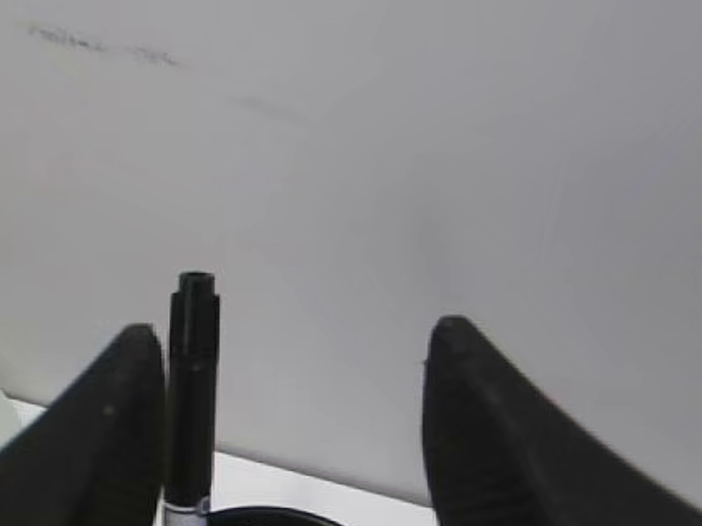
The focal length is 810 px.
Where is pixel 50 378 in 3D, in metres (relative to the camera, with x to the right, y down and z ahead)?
(-0.120, 0.046, 0.325)

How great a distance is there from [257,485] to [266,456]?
0.037ft

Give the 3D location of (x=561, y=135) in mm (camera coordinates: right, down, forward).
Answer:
(56, -34, 221)

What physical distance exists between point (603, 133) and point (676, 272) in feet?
0.171

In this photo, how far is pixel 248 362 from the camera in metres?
0.299

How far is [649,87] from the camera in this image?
0.208 metres

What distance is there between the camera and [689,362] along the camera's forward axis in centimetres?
26.4

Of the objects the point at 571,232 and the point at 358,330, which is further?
the point at 358,330

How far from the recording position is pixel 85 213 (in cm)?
26.5

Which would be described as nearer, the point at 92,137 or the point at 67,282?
the point at 92,137

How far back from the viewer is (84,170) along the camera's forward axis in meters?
0.253

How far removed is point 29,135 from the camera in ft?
0.814

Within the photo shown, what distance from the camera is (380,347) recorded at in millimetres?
283

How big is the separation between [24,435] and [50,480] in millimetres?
11

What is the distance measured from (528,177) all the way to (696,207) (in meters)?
0.045

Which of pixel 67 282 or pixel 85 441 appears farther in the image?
pixel 67 282

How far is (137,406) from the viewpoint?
0.322 ft

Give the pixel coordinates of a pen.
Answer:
(190,390)
